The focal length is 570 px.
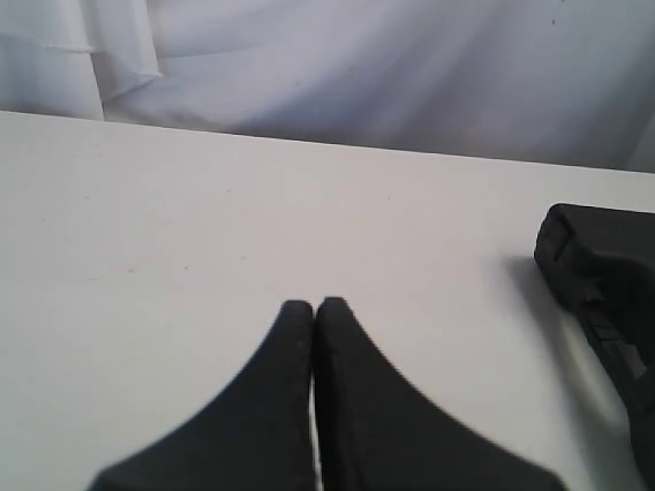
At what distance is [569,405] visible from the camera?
1.239 ft

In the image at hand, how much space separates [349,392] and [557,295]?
423mm

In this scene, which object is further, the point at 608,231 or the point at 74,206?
the point at 74,206

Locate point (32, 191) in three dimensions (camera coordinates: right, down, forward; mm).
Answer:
(-283, -52, 540)

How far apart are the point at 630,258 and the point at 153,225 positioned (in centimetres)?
38.5

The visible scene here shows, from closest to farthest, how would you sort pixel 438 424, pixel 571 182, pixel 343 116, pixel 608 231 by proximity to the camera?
pixel 438 424, pixel 608 231, pixel 571 182, pixel 343 116

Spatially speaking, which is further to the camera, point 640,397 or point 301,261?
point 301,261

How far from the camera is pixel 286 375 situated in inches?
3.34

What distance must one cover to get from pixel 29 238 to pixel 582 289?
441 millimetres

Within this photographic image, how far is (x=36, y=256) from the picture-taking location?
0.457 meters

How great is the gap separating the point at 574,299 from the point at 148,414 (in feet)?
0.990

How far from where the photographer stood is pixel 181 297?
16.92 inches

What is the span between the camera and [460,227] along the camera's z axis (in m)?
0.554

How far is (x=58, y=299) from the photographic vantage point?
0.418 meters

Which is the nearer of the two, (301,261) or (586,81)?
(301,261)

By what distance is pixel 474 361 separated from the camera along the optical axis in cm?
40.2

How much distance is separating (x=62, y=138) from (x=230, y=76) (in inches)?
10.35

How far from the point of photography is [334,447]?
7.9 cm

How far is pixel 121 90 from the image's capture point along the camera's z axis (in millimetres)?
820

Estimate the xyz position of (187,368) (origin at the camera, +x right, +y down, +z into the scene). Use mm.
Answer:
(-91, 80, 373)

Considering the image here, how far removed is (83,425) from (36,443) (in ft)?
0.082

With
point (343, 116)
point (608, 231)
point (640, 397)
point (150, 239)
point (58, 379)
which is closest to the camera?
point (640, 397)

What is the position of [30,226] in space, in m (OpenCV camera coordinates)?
(-0.259, -0.017, 0.492)
